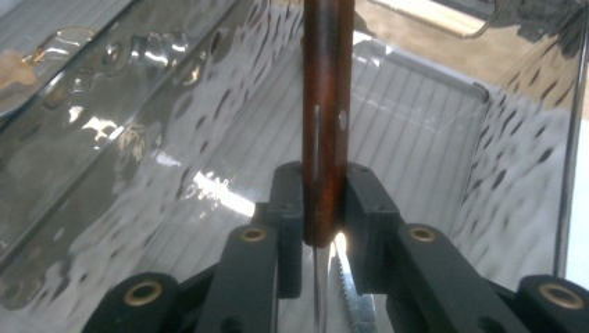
**How far does the camera sit from the serrated blade near 347,294?**
5.5 in

**How far is the spot at 392,82 away from the serrated blade near 347,294?**
6.0 in

**Depth-wise, the spot at 247,158 or the spot at 364,43: which comes first?**
the spot at 247,158

**How far is the spot at 392,82 from where the picture was taken?**
8.6 in

**I want the one farther from the camera, the spot at 99,150 or the spot at 354,79.**
the spot at 354,79

**Measure how much further back the spot at 375,117 is relative to the spot at 225,83.**
1.9 in

